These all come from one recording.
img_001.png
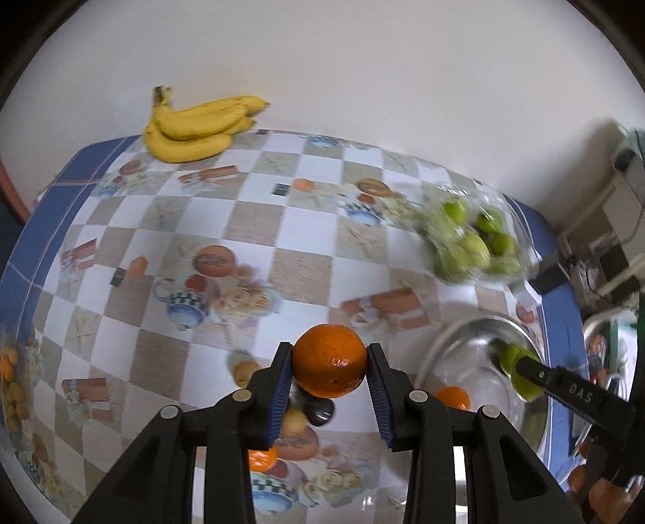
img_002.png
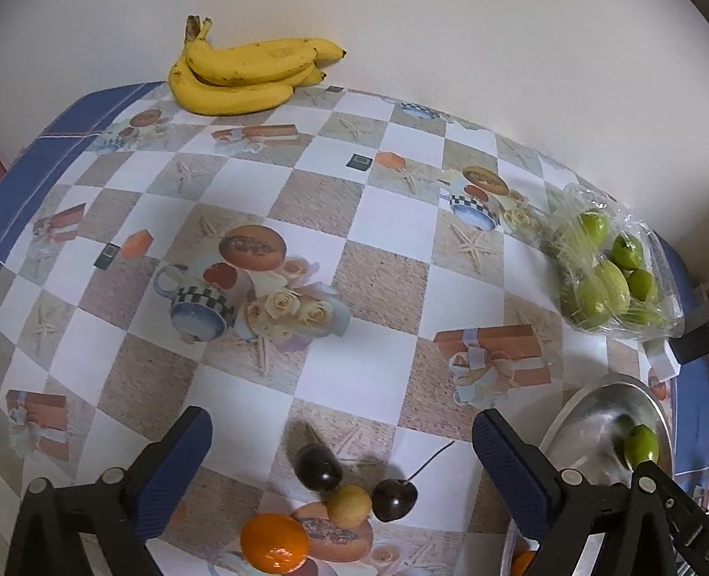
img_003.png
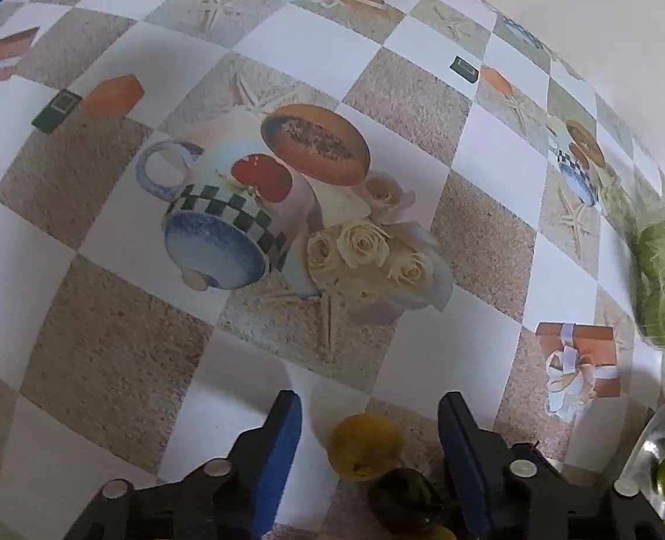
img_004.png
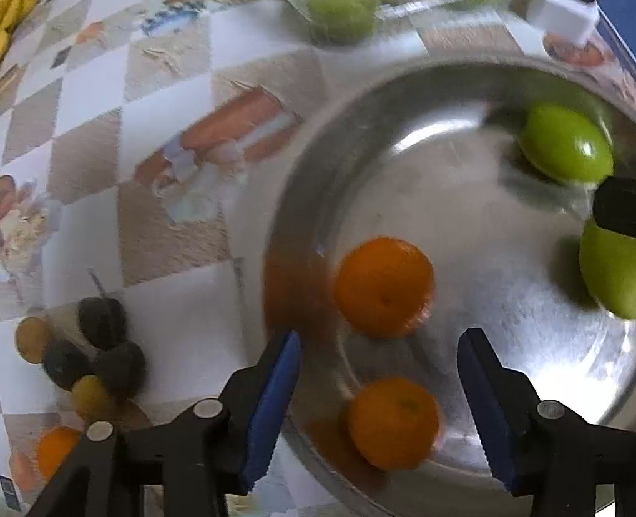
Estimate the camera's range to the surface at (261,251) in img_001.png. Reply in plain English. The surface at (261,251) in img_001.png sits about 10.7 inches away.
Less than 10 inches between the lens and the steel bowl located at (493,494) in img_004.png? yes
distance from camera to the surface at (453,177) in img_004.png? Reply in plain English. Approximately 7.1 inches.
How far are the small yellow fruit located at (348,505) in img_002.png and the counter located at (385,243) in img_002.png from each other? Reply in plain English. Roughly 7.3 inches.
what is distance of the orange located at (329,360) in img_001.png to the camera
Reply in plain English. I'd estimate 4.0 inches.
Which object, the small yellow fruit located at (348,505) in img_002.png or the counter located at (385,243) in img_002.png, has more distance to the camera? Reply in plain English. The farther one is the counter.
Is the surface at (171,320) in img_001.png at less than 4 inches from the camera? no
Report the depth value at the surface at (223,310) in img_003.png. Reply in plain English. Looks like 5.1 inches.
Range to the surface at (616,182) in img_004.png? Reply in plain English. 3.8 inches from the camera.
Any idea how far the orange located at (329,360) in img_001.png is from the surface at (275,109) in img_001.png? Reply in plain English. 17.0 inches or so.
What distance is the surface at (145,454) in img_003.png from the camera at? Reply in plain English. The depth is 4.2 inches.
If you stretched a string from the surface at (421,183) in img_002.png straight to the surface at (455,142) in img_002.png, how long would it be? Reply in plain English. Around 4.0 inches.
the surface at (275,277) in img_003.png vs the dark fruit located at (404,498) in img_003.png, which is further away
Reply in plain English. Probably the surface at (275,277) in img_003.png.
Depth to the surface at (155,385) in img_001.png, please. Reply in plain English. Looks like 7.5 inches.
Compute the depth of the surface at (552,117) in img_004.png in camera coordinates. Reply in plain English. It's roughly 5.9 inches from the lens.
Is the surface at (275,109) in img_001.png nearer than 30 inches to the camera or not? yes
